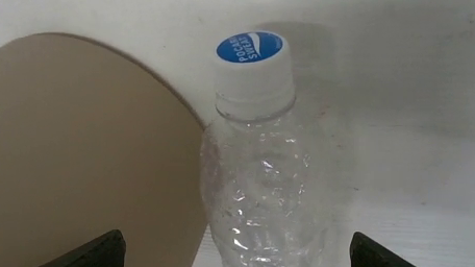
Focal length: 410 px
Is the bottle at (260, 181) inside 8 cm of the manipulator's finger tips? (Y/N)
Y

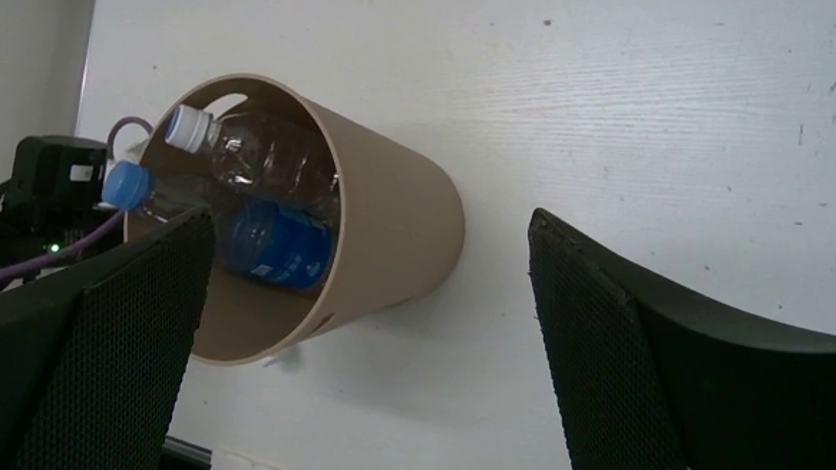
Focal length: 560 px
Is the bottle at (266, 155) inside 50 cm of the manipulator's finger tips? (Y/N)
Y

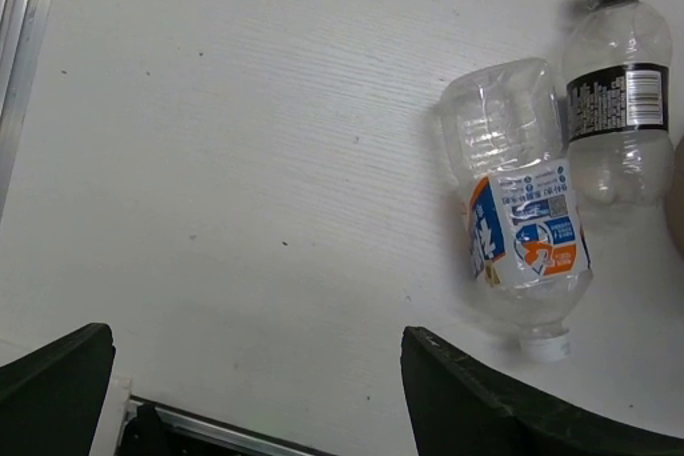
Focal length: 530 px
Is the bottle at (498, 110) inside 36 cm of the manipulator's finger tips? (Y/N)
Y

